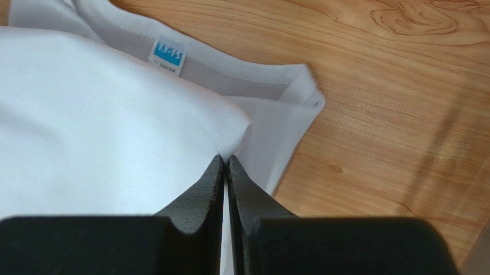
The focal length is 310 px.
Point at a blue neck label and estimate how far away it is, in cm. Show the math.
Location: (169, 55)
Opposite edges: (151, 49), (184, 62)
Size in the image = √((184 − 151)² + (62 − 49)²) = 35 px
Actual size ≈ 2.5 cm
Depth = focal length × actual size / size in the image = 310 × 2.5 / 35 = 22.1 cm
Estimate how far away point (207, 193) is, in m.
0.094
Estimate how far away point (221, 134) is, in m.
0.167
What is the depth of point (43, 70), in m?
0.200
